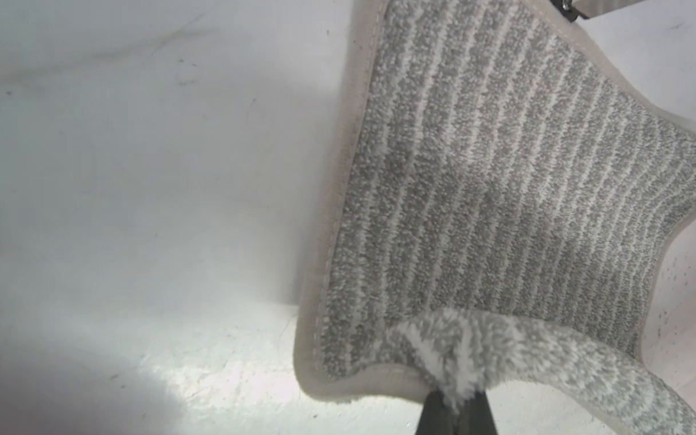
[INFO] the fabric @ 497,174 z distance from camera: 14.5 cm.
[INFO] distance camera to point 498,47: 13.1 cm.
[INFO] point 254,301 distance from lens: 13.8 cm.
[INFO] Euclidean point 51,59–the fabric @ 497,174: 13.6 cm.
